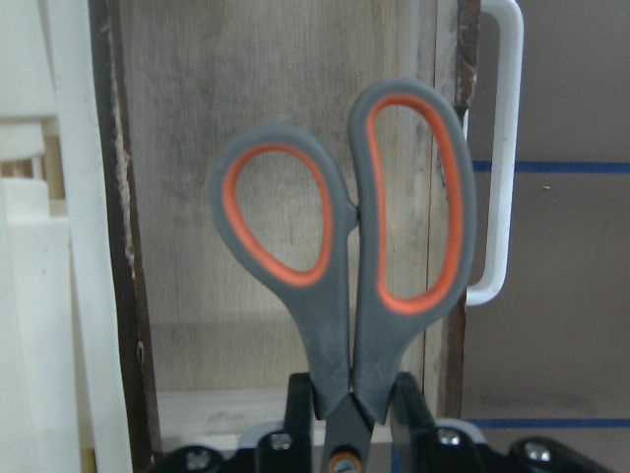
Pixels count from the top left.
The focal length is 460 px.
depth check: pixel x=584, y=390 vs pixel x=14, y=201, which is farther
Answer in a sentence.
Pixel x=584, y=390 sits farther back.
If I drew a straight line from pixel x=467, y=362 to pixel x=14, y=201, how long would it be? Report lengths in centimeters. Tell me briefly.
39.6 cm or so.
what is distance between pixel x=584, y=390 and pixel x=87, y=403
Report lengths in centimeters. Answer in a sentence.
My estimate is 44.1 cm.
Am I right that pixel x=270, y=344 is closer to the camera than pixel x=87, y=403, or not? Return a boolean.
false
How far from the camera would you say pixel x=467, y=362 is? Report lengths in centimeters. Tell me briefly.
Looks like 43.2 cm.
